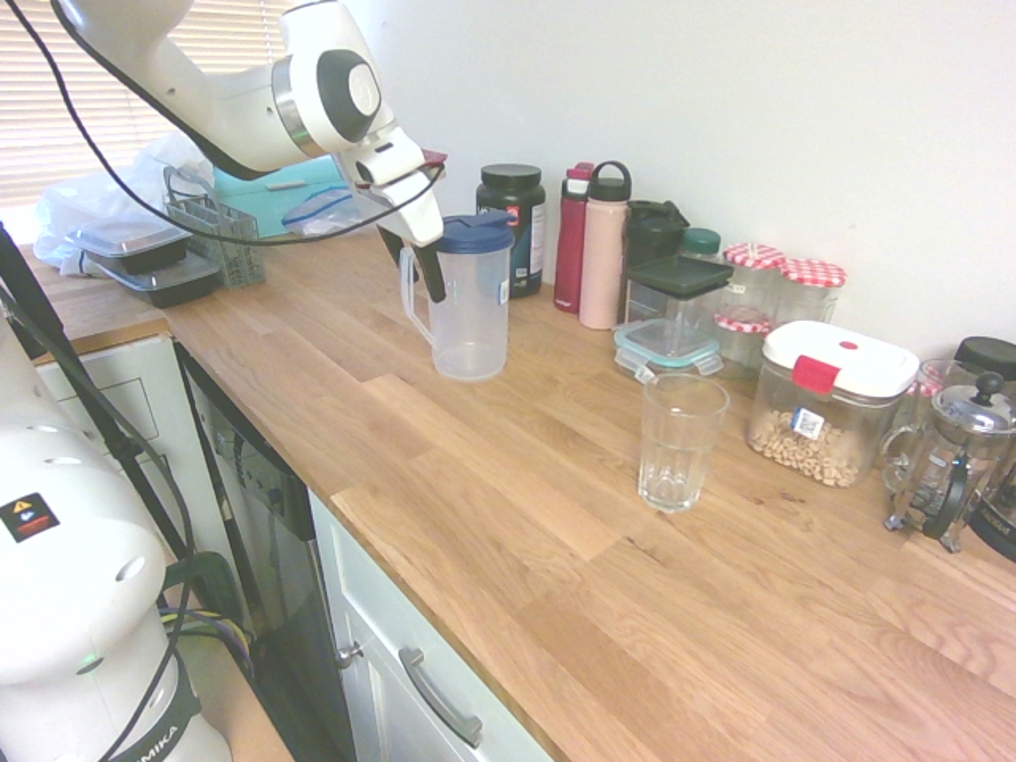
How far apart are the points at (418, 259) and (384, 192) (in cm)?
10.2
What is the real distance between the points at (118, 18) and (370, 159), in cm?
28.7
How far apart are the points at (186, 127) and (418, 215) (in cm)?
23.4
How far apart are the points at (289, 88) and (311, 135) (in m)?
0.043
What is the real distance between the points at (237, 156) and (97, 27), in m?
0.186
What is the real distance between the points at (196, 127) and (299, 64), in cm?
11.2
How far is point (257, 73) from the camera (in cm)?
58.5
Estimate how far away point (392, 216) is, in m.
0.727
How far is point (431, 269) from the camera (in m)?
0.771
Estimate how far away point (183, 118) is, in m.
0.558
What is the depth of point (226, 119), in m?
0.589
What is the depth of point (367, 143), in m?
0.685
